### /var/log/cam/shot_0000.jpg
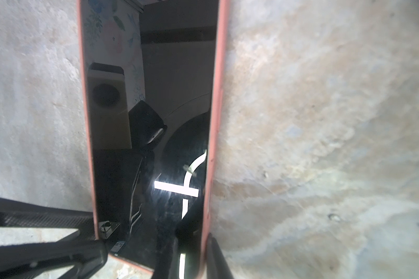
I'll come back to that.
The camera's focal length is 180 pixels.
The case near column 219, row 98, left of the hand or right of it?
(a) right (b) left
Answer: (a) right
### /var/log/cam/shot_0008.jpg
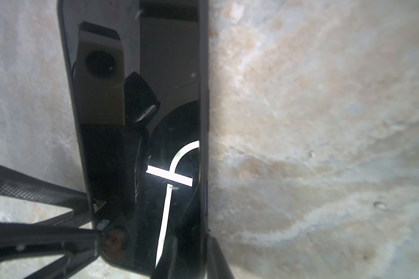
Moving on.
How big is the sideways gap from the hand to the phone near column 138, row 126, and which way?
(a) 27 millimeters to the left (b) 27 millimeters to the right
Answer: (a) 27 millimeters to the left
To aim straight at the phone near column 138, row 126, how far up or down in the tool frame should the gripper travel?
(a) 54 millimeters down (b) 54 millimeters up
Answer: (b) 54 millimeters up
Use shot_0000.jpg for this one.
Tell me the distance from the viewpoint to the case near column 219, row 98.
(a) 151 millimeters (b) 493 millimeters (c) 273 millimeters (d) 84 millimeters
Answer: (d) 84 millimeters
